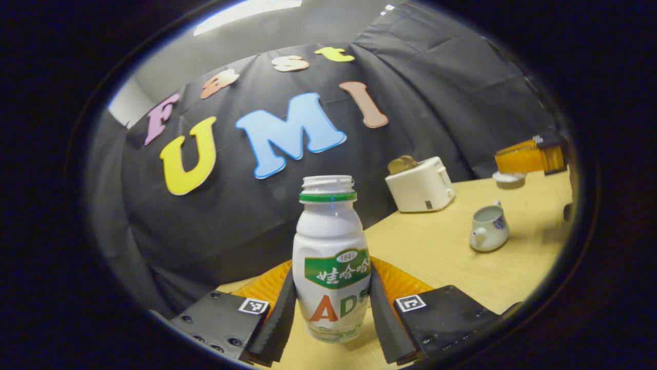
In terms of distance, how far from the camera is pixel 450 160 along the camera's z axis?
2.321 ft

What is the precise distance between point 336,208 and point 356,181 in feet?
1.878

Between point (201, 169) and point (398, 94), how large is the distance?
1.045m

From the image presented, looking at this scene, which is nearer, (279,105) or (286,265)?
(286,265)

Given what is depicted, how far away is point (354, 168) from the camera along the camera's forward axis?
659 millimetres

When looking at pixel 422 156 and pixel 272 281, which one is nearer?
pixel 272 281

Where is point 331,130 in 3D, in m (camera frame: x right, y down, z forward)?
(-0.001, -0.268, 0.649)

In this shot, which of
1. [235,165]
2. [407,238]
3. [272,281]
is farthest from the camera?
[235,165]

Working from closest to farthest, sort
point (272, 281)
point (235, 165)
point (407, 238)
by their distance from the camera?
point (272, 281) < point (407, 238) < point (235, 165)

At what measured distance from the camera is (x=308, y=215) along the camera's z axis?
3.85 inches

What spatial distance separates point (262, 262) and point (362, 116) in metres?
0.827

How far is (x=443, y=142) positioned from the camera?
2.309 feet

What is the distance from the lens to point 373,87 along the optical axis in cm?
74.3

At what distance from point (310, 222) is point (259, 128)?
2.062 ft

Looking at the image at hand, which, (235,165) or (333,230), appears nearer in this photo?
(333,230)

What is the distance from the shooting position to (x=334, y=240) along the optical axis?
9.0 cm

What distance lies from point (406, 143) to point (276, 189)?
0.651 m

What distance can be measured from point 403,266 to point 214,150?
2.409 feet

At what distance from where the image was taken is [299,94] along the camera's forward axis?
634mm

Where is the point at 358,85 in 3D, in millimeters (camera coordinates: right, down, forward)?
(139, -617, 710)

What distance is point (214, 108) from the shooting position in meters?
0.527

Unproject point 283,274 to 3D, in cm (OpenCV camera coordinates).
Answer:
(-3.6, 7.1, 10.2)

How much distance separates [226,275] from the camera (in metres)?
0.492
